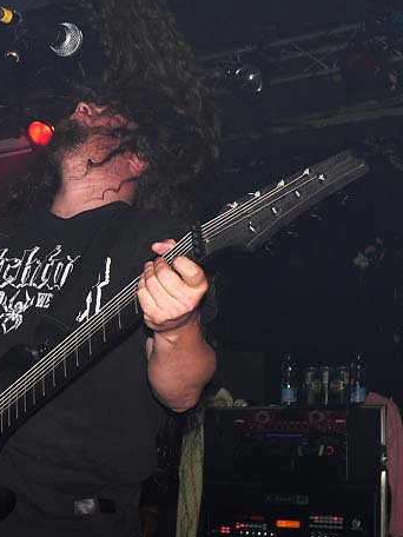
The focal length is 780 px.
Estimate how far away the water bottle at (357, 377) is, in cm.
328.0
